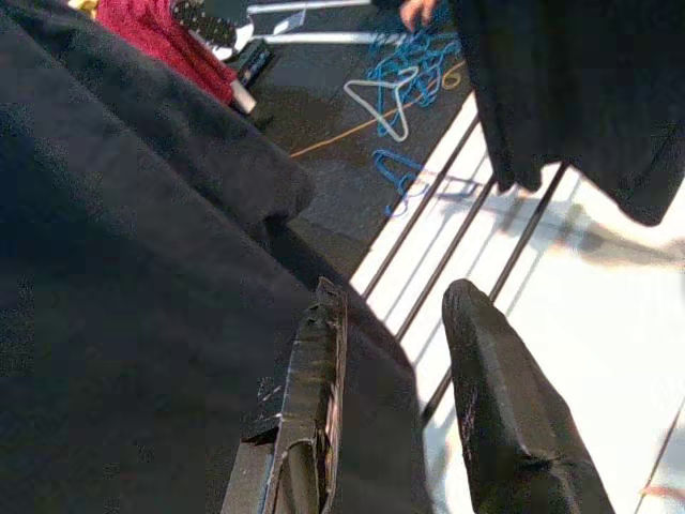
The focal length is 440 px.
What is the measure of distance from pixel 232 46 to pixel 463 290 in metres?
1.23

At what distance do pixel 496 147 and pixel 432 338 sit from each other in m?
0.36

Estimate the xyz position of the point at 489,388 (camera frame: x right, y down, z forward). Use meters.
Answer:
(0.023, 0.021, 0.069)

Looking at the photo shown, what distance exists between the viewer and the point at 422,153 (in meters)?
1.04

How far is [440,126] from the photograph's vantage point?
3.476 ft

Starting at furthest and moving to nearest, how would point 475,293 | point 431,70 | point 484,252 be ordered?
point 431,70
point 484,252
point 475,293

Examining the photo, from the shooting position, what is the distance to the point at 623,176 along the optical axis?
0.62 metres

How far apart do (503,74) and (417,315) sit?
0.45m

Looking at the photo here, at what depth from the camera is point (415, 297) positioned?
0.86 m

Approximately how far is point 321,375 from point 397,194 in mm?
960

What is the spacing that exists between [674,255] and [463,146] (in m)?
0.48

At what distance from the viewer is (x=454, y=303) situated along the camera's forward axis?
0.09 metres

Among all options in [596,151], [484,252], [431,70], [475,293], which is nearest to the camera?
[475,293]

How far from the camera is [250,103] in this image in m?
1.44

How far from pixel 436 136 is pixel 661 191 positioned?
543 mm

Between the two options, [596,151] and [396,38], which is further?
[396,38]

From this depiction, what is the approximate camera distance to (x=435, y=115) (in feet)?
3.57

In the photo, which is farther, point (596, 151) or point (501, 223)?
point (501, 223)

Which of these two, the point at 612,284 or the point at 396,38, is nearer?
the point at 612,284

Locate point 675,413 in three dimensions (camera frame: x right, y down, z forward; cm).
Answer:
(45.9, 21.5, 58.9)

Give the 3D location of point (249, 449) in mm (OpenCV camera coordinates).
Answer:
(-14, 28, 64)

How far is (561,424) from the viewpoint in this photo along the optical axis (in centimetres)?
6.3

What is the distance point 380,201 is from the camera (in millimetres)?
1016
